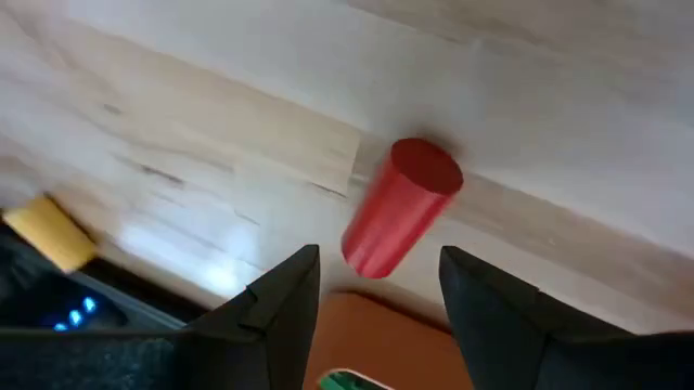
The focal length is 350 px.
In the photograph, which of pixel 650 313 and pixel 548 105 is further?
pixel 650 313

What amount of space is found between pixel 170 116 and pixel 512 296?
18.5 centimetres

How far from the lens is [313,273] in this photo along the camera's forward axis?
8.9 cm

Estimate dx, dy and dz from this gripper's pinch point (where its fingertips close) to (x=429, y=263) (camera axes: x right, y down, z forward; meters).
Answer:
(0.031, 0.015, 0.073)

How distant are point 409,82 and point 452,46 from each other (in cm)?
1.9

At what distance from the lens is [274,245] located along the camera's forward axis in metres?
0.224

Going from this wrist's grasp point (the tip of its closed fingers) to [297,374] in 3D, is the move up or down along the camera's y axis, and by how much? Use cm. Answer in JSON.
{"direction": "down", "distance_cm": 2.0}

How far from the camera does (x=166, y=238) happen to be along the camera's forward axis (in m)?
0.273

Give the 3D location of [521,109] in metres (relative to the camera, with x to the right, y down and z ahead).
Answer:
(0.059, -0.031, 0.120)

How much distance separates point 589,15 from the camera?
98mm

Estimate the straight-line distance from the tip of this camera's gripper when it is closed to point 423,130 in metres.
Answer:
0.057

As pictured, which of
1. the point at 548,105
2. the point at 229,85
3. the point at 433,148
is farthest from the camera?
the point at 229,85

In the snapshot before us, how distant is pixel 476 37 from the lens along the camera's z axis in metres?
0.112

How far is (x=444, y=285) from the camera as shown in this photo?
0.100m

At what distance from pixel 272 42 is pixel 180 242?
0.188m

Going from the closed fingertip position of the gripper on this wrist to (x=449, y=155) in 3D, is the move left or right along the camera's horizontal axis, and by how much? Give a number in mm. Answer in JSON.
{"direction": "right", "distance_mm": 29}

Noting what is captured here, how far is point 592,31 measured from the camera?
10.0cm

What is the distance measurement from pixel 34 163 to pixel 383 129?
0.296 meters

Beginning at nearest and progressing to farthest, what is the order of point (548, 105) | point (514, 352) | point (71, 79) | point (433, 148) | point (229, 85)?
point (514, 352)
point (548, 105)
point (433, 148)
point (229, 85)
point (71, 79)

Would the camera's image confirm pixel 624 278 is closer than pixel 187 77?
Yes

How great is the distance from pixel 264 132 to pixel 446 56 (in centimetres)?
9.1

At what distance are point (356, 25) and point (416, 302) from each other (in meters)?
0.152

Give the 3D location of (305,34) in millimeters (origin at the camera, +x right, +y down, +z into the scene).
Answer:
(-17, -62, 132)

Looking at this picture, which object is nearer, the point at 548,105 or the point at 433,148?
the point at 548,105

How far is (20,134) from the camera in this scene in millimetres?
257

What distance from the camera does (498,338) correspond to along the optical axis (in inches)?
2.80

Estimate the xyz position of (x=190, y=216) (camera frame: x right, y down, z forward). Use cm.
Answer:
(-11.0, 1.2, 24.1)
